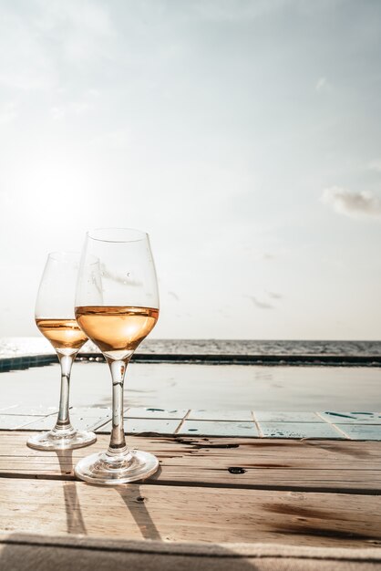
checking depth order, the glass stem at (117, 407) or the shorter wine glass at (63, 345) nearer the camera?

glass stem

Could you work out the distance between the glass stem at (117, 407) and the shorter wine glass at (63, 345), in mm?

173

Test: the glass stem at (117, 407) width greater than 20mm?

No

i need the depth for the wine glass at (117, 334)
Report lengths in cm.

49.7

